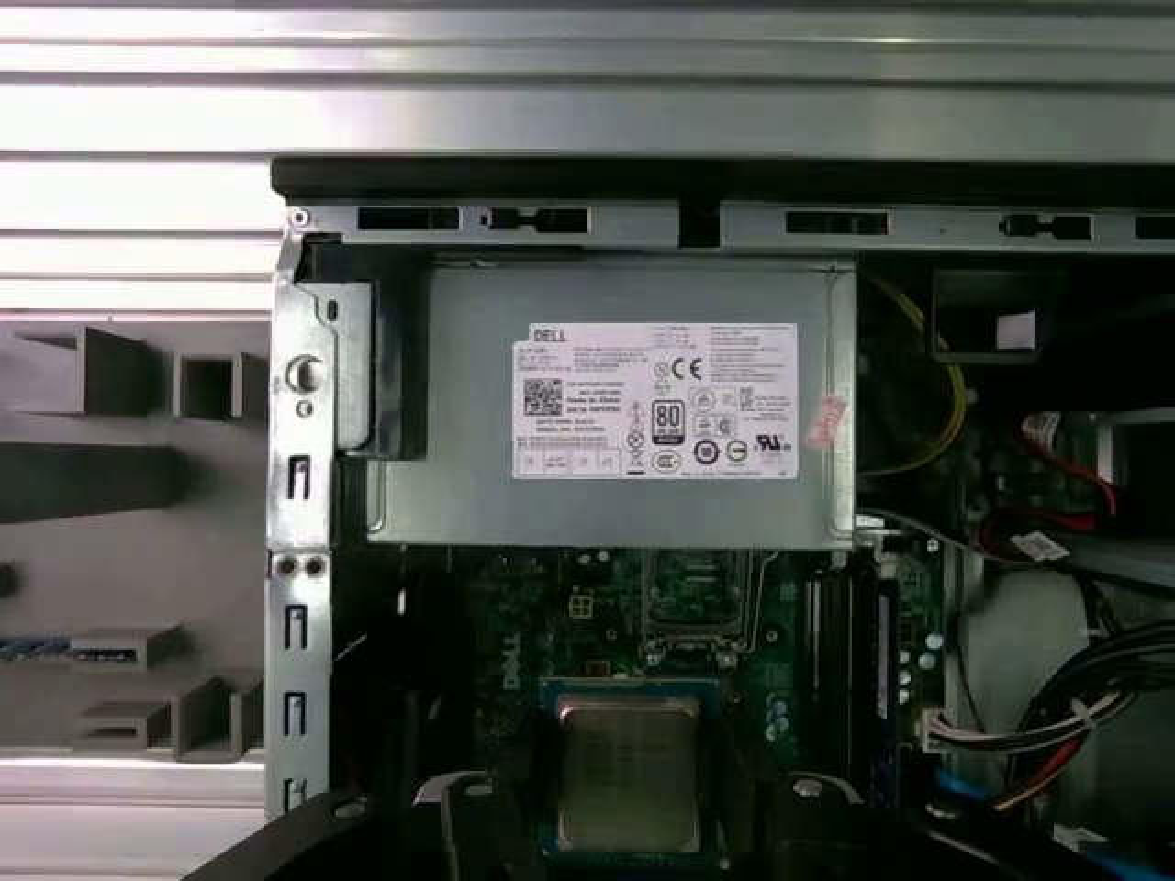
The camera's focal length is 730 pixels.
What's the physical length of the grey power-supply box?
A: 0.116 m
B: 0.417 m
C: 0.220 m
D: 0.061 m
A
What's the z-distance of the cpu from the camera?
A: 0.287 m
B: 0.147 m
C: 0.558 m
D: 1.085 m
B
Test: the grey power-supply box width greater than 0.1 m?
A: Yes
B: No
B
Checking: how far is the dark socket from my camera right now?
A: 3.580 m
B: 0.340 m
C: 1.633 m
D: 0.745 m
B
